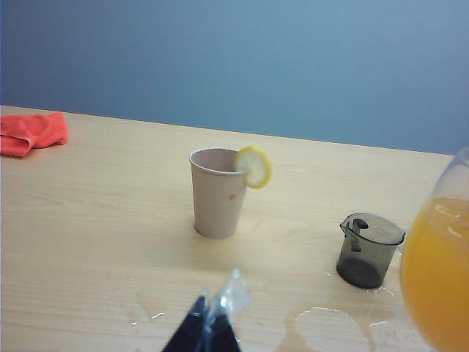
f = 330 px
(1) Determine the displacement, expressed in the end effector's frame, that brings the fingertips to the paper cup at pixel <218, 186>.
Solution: 0.7 in left; 4.2 in down; 9.8 in forward
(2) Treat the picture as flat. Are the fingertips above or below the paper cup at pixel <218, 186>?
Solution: below
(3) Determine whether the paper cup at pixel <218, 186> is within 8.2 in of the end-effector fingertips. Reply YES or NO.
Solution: NO
